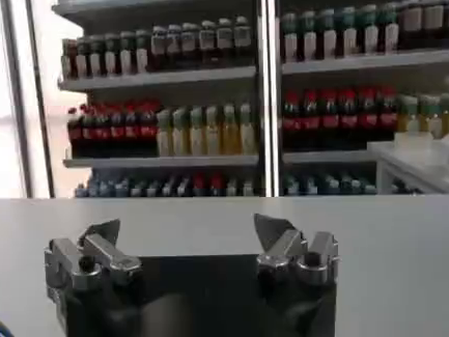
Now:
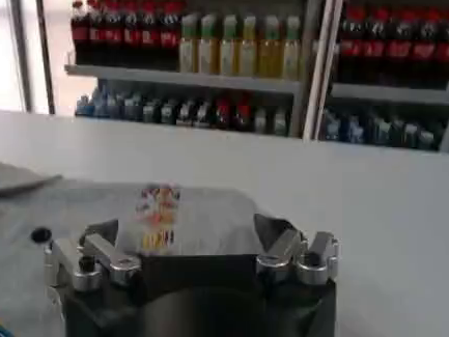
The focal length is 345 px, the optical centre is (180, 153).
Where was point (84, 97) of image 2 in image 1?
[80, 185]
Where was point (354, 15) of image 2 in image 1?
[291, 98]
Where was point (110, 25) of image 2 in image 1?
[99, 124]
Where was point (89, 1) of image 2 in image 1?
[82, 107]
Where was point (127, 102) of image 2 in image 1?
[117, 186]
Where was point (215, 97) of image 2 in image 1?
[191, 174]
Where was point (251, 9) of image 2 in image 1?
[212, 102]
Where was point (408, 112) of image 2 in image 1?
[355, 170]
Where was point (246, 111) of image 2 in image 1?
[219, 183]
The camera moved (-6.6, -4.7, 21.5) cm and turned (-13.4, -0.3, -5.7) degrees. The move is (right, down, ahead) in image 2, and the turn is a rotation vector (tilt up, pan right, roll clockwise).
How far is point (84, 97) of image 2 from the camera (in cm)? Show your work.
Match in image 1: (80, 185)
Lens distortion: small
Without the rotation = (80, 185) rotated by (13.4, 0.3, 5.7) degrees = (82, 94)
Disparity in y = 94 − 97 = -3 px, too small to triangulate
Estimated depth ≈ 146.1 cm
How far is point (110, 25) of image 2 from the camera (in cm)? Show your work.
Match in image 1: (99, 124)
Lens distortion: small
Without the rotation = (99, 124) rotated by (13.4, 0.3, 5.7) degrees = (104, 31)
Disparity in x = 104 − 110 = -6 px, too small to triangulate
Estimated depth ≈ 127.1 cm
